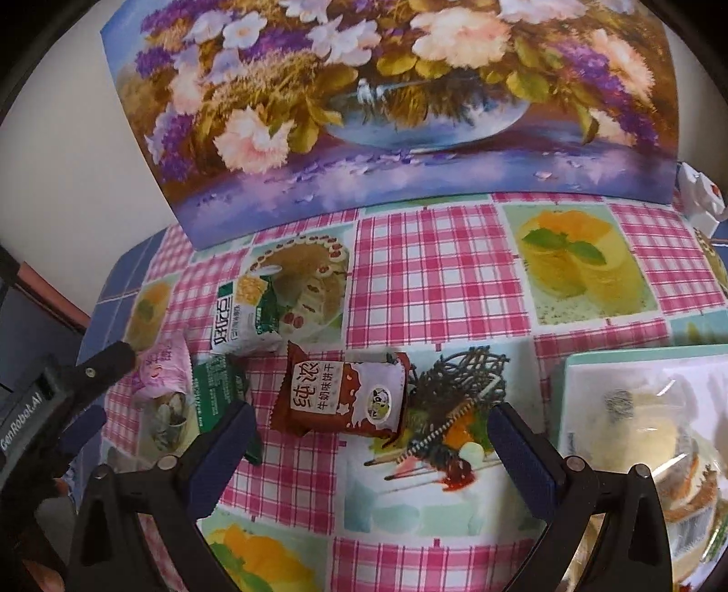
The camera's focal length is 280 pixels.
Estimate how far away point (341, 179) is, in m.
0.234
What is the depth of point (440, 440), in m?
0.148
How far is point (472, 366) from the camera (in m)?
0.161
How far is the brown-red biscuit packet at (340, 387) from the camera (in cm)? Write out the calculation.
Actual size ≈ 4.1 cm
Edges: (337, 432), (342, 361)
Size in pixels = √((342 − 337)² + (432 − 361)²) = 71 px
Distance = focal length × actual size / size in pixels = 280 × 4.1 / 71 = 16.2 cm
